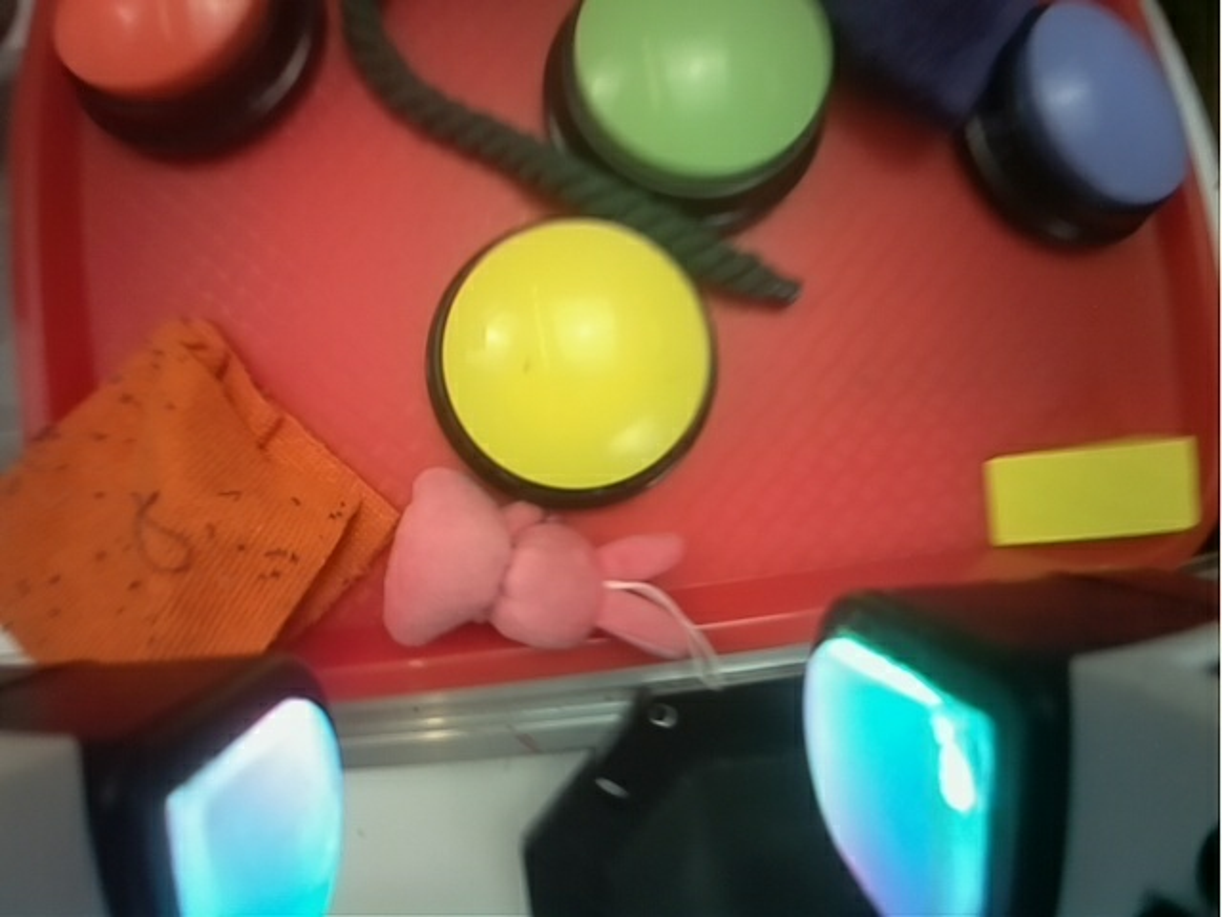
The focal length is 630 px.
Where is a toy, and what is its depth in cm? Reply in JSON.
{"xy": [472, 558], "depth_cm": 16.5}
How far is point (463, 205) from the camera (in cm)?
19.8
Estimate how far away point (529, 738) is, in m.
0.196
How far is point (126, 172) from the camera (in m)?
0.195
